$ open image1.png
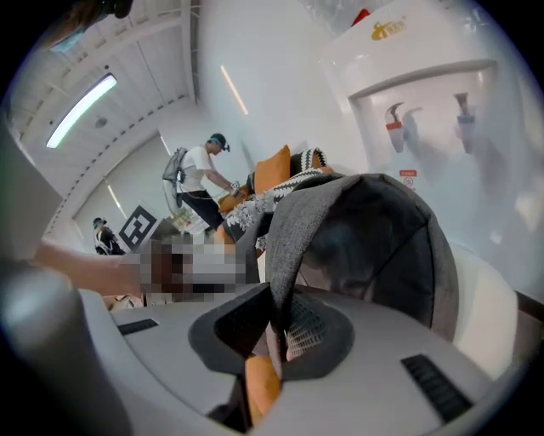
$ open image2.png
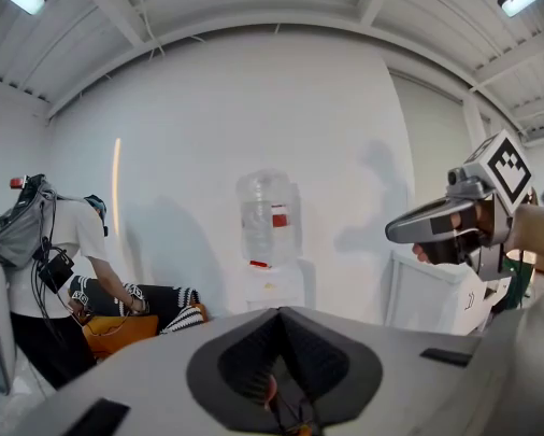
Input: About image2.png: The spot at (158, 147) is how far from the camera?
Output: Approximately 38.4 inches
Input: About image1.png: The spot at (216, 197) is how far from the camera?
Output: Approximately 98.2 inches
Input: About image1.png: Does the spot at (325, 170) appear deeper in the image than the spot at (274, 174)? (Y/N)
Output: N
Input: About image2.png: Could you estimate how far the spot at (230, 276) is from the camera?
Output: Approximately 39.1 inches
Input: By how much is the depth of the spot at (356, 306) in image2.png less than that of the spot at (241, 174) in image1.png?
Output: 46.9 inches
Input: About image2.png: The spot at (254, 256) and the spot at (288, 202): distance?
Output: Approximately 12.3 inches
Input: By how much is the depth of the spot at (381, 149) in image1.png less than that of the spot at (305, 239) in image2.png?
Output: 32.1 inches
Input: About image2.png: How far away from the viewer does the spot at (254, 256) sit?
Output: Approximately 29.2 inches
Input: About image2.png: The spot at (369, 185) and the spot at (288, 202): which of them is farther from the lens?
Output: The spot at (369, 185)
